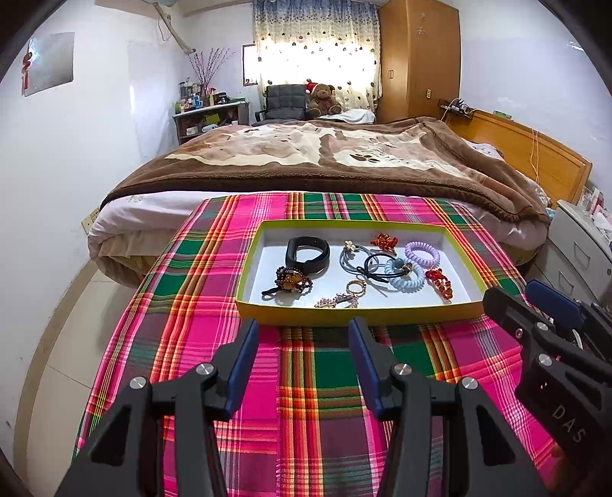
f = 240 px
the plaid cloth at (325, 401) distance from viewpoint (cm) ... 16.9
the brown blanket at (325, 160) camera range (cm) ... 79.0
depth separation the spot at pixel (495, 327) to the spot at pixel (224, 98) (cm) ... 172.0
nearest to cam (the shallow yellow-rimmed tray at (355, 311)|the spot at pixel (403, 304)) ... shallow yellow-rimmed tray at (355, 311)
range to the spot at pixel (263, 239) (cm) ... 32.3
